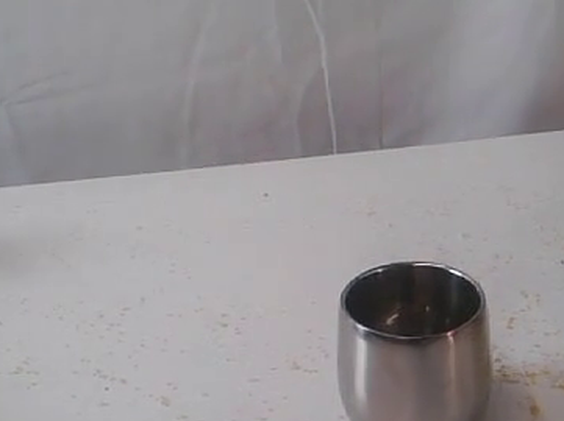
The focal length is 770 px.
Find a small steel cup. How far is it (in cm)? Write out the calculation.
Position in the image: (413, 353)
Edges: (338, 359), (491, 359)
Apparent size = 491 - 338 = 153 px
True size ≈ 7.1 cm
Distance = focal length * true size / apparent size = 770 * 7.1 / 153 = 35.7 cm
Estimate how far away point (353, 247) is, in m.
0.56
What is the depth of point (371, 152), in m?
0.73
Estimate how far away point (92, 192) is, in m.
0.71
